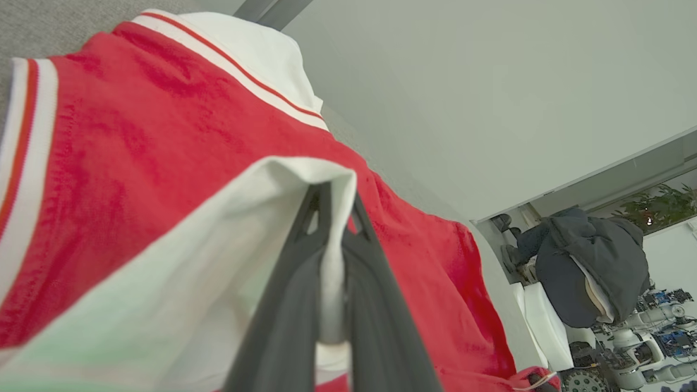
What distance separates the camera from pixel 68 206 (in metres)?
0.119

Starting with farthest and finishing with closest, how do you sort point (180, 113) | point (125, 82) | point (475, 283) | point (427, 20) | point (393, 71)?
point (393, 71) → point (427, 20) → point (475, 283) → point (180, 113) → point (125, 82)

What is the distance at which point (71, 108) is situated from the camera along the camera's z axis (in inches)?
5.22

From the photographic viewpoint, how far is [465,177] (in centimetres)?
97.5

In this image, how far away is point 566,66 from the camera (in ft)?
2.261

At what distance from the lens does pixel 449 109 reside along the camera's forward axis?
0.754 metres

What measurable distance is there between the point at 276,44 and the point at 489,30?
49.9 cm

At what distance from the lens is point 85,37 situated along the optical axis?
153mm

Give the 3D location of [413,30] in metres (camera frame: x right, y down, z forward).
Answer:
(0.117, -0.298, 0.609)

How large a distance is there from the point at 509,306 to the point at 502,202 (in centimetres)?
59.8

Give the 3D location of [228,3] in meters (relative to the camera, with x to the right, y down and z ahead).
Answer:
(-0.195, -0.313, 0.523)

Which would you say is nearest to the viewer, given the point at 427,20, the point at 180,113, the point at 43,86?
the point at 43,86

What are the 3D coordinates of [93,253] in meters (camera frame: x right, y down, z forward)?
(-0.094, 0.022, 0.120)

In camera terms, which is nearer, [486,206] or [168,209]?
[168,209]

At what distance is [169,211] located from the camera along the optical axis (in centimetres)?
15.1

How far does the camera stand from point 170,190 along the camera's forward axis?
0.155 meters

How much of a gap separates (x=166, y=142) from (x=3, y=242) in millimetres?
80

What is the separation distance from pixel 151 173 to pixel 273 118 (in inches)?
3.87

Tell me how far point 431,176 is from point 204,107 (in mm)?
812

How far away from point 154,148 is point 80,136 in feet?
0.105

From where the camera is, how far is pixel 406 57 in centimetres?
64.7

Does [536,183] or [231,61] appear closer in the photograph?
[231,61]

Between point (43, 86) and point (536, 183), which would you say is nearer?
point (43, 86)
